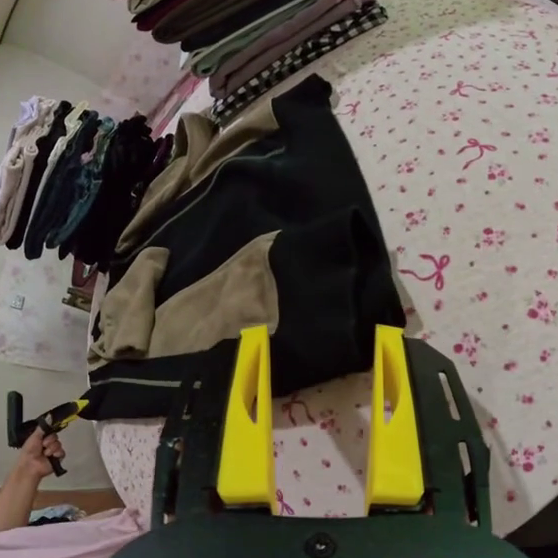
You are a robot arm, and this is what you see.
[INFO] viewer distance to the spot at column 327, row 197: 0.274 m.
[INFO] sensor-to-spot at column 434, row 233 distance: 0.200 m.
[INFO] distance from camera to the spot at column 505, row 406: 0.124 m.
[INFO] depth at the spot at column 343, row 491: 0.173 m.
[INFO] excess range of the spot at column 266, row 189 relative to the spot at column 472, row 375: 0.203 m.
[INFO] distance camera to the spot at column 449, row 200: 0.200 m.
